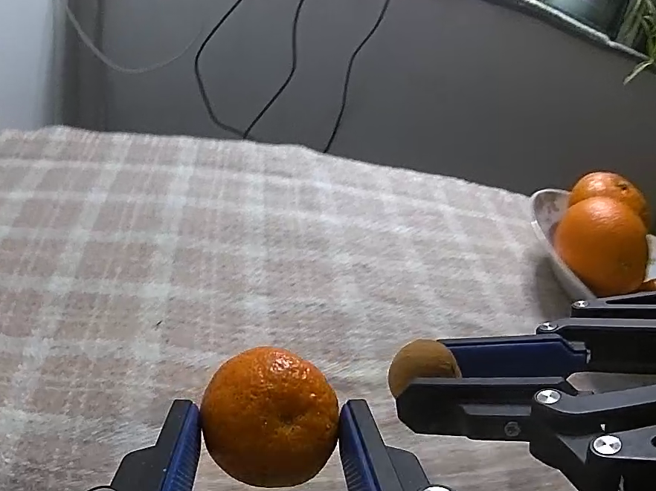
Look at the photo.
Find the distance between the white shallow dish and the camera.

0.303 meters

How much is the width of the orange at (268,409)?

0.036 meters

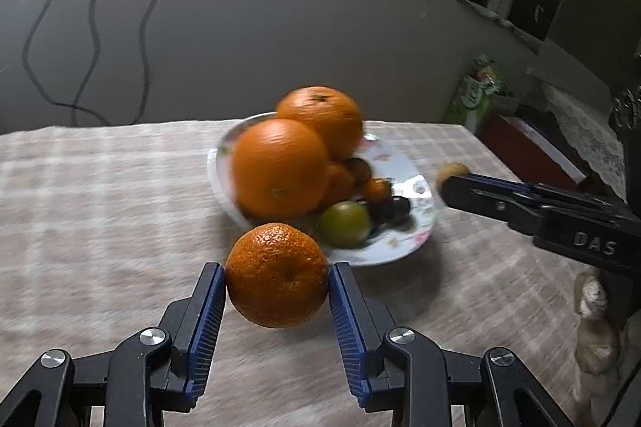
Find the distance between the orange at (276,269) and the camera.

0.111 meters

